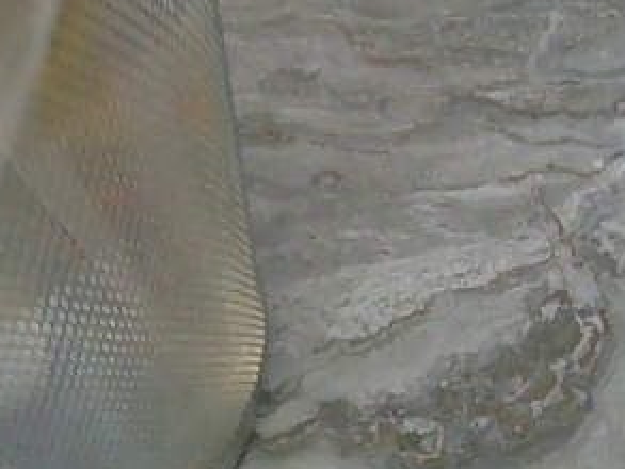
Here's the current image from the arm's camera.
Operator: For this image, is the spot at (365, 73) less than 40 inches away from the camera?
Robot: yes
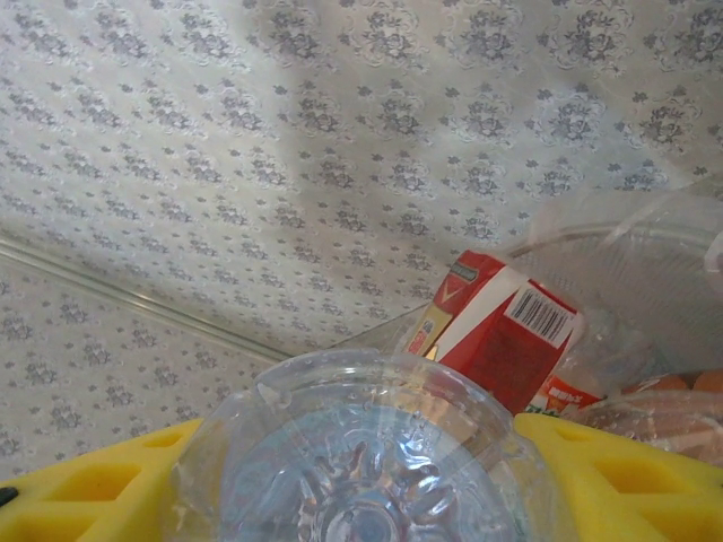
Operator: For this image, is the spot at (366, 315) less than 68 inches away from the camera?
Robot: yes
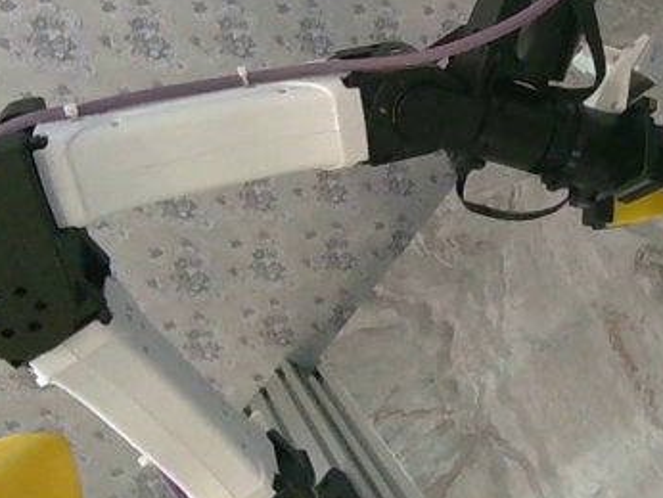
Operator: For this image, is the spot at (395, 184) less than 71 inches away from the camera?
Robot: yes
